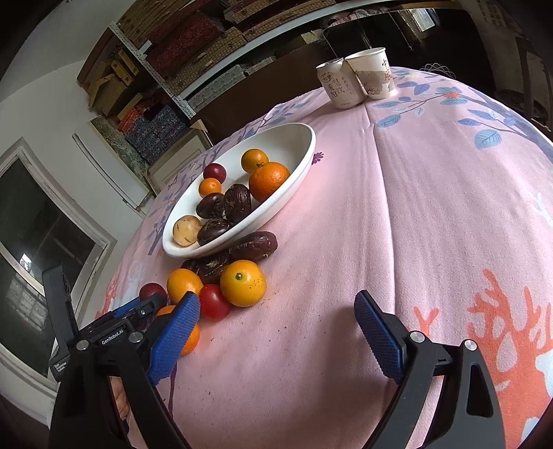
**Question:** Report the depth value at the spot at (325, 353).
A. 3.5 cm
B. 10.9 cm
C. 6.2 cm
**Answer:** B. 10.9 cm

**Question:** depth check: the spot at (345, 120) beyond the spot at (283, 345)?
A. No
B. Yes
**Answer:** B. Yes

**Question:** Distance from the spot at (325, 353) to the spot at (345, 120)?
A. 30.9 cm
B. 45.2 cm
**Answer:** A. 30.9 cm

